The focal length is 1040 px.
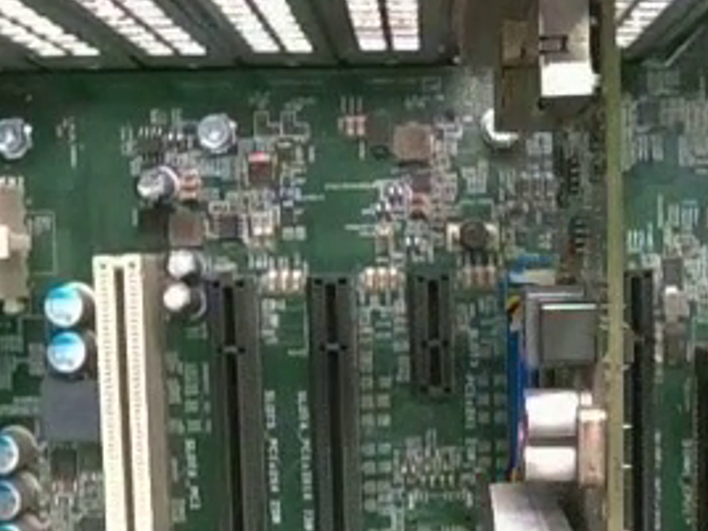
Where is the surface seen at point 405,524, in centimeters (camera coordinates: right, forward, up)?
(1.1, 21.8, -5.5)

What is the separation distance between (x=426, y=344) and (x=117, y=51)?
8.1 centimetres

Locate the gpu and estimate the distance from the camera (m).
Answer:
(608, 482), 0.125 m

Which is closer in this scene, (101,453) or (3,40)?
(3,40)

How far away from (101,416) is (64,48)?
0.230 feet

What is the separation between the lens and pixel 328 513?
0.218 metres

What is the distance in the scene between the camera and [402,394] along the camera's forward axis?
0.218 meters

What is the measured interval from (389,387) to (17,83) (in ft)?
0.322

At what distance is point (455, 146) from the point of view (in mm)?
217

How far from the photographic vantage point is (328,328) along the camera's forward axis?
0.697 ft

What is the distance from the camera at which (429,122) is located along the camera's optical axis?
21.8 centimetres

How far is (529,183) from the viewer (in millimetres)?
216

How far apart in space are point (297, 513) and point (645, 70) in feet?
0.388

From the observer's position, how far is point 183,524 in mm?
220

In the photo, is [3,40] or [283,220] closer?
[3,40]

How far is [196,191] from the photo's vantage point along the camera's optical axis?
220mm

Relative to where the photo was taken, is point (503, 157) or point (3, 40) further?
point (503, 157)

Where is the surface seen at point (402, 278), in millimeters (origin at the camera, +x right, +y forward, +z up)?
(11, 219, -3)
